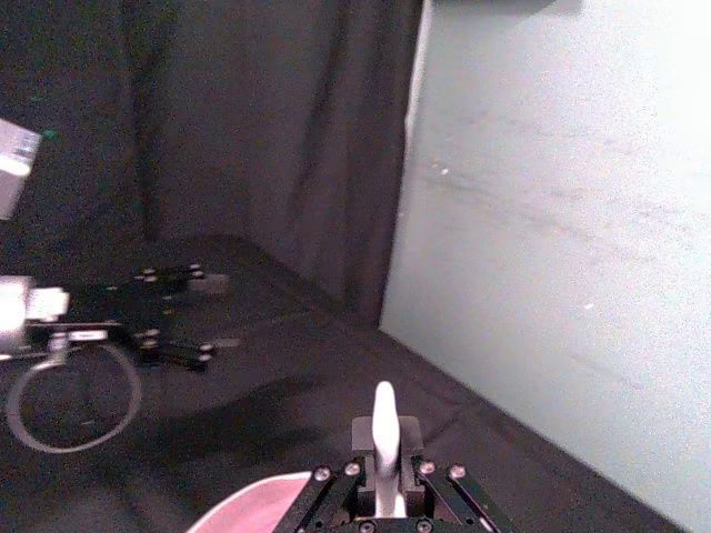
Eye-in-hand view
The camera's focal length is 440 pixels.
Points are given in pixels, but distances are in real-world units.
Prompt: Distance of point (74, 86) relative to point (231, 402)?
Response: 54 cm.

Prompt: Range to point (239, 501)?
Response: 28 cm.

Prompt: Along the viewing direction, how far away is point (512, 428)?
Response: 46 cm.

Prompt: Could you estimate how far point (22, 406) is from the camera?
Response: 41 cm.

